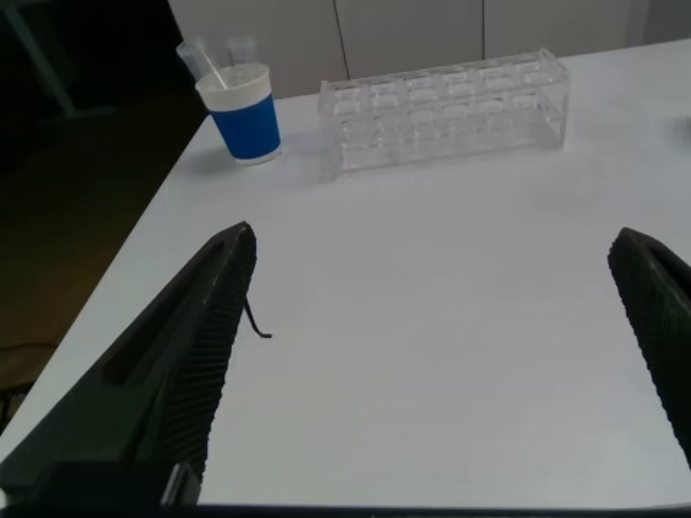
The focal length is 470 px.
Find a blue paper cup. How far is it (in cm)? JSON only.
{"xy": [242, 108], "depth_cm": 48.0}
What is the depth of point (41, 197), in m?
2.285
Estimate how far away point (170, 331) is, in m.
0.083
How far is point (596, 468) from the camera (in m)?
0.234
